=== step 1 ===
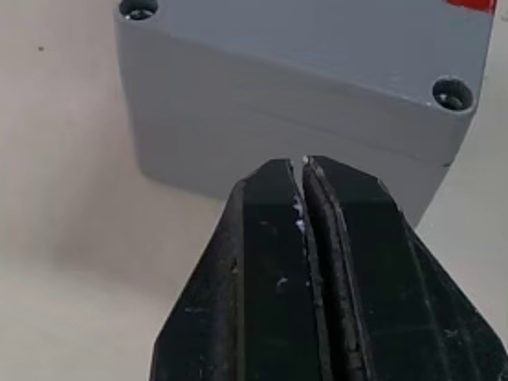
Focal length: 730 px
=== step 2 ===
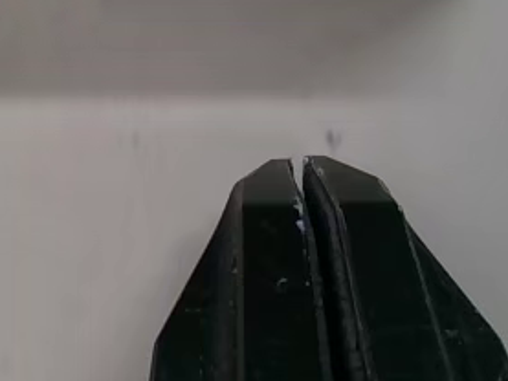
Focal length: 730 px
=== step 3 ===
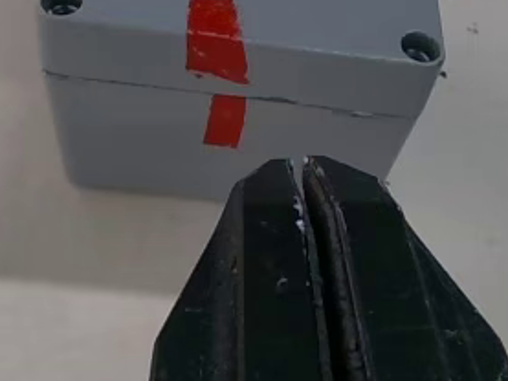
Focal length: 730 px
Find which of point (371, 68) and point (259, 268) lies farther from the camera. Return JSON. {"answer": "point (371, 68)"}
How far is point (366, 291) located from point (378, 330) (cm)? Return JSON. {"answer_cm": 0.4}
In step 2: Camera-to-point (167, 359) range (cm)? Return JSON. {"answer_cm": 6.4}
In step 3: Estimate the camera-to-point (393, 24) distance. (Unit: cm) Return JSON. {"answer_cm": 13.6}
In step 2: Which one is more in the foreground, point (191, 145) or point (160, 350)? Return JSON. {"answer": "point (160, 350)"}
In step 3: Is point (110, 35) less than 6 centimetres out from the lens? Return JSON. {"answer": false}
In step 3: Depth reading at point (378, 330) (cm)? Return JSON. {"answer_cm": 6.5}
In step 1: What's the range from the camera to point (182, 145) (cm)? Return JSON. {"answer_cm": 16.3}
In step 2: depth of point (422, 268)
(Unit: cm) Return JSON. {"answer_cm": 7.1}
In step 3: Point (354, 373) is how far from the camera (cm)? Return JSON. {"answer_cm": 6.4}
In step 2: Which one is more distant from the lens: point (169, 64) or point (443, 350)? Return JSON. {"answer": "point (169, 64)"}
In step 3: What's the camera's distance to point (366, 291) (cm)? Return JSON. {"answer_cm": 6.8}
